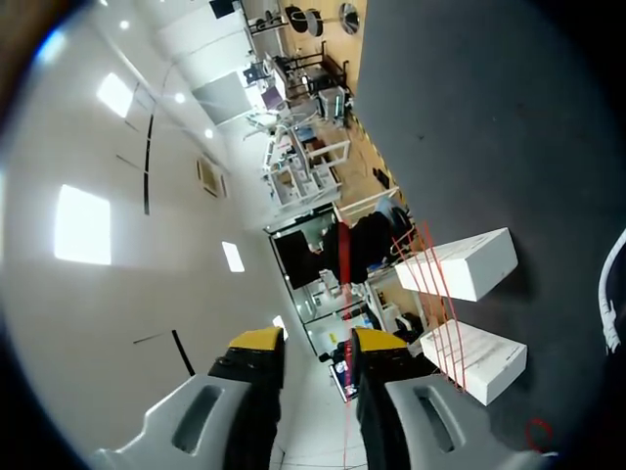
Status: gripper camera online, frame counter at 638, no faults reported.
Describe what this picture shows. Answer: A tilted fisheye view past a gripper with yellow-tipped fingers shows two white boxes on a dark surface, with a bright, cluttered workspace behind.
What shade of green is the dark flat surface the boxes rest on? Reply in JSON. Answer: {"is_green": false, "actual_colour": "dark grey"}
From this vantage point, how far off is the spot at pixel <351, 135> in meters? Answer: 2.67m or so.
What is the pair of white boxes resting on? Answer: A dark grey surface
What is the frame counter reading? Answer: The frame counter is at 638.
